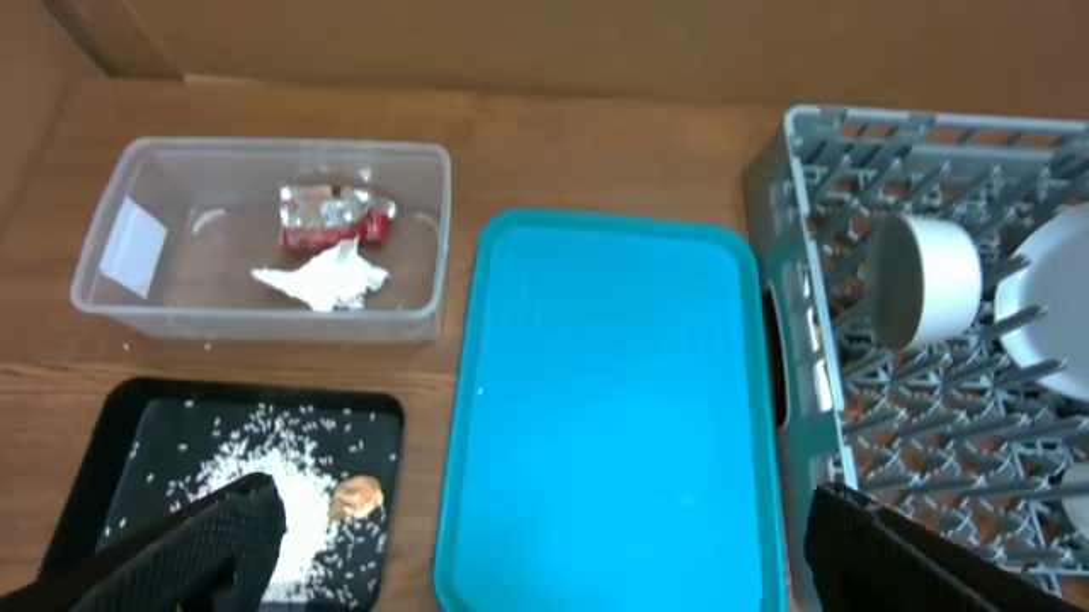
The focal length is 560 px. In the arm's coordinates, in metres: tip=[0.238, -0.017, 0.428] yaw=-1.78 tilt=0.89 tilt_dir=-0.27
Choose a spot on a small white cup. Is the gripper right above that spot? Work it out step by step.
Small white cup: at (924, 271)
Spot straight below the gripper: (510, 547)
Offset right in the image ≈ 0.302 m
Offset up in the image ≈ 0.188 m
Image right, in the arm's axes = (cos(yaw), sin(yaw)) = (cos(-1.78), sin(-1.78)) = (-0.208, -0.978)
Image up, in the arm's axes = (-sin(yaw), cos(yaw)) = (0.978, -0.208)
Move = offset right × image right + offset up × image up = 0.302 × (-0.208, -0.978) + 0.188 × (0.978, -0.208) = (0.121, -0.334) m
Target = tip + move = (0.238, -0.017) + (0.121, -0.334) = (0.359, -0.351) m
Distance to move = √(0.121² + (-0.334)²) = 0.355 m
Lined up (within 0.02 m)? 0.355 ≥ 0.02, so no
